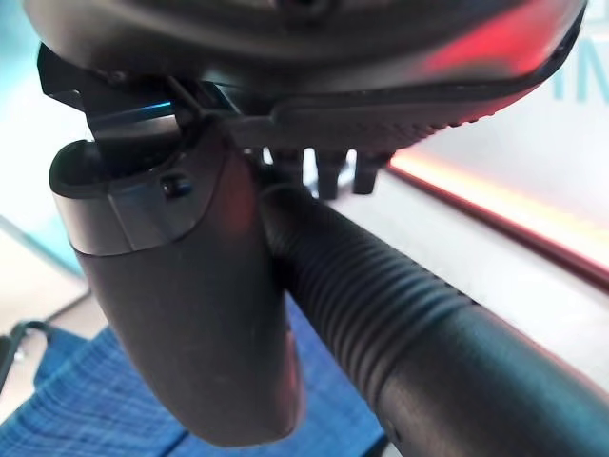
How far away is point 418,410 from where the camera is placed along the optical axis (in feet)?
0.163

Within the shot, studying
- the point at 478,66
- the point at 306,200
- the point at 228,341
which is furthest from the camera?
the point at 306,200

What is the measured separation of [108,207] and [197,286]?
22 mm

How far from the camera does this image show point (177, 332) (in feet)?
0.208

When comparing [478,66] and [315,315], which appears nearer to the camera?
[478,66]

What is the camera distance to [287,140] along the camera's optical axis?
0.064m

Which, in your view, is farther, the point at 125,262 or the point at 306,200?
the point at 306,200

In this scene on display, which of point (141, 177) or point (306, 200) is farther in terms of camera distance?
point (306, 200)

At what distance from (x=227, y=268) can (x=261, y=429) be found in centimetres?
5.0

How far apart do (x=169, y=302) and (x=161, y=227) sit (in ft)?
0.055

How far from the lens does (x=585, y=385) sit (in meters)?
0.054

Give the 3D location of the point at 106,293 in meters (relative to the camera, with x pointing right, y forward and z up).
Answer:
(-0.041, 0.060, -0.011)

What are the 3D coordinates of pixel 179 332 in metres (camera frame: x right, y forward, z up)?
(-0.028, 0.063, -0.021)

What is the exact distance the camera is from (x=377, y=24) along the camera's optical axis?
0.041m

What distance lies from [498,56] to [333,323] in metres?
0.058

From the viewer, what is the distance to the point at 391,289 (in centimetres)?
6.0

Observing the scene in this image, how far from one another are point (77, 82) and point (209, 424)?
0.266ft

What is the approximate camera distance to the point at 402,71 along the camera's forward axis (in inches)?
1.88

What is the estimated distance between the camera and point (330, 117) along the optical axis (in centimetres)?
5.6

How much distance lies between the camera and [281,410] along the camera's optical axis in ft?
0.273

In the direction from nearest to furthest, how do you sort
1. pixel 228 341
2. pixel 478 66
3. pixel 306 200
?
pixel 478 66 → pixel 228 341 → pixel 306 200

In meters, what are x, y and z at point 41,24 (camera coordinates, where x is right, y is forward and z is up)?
(-0.039, 0.042, 0.032)
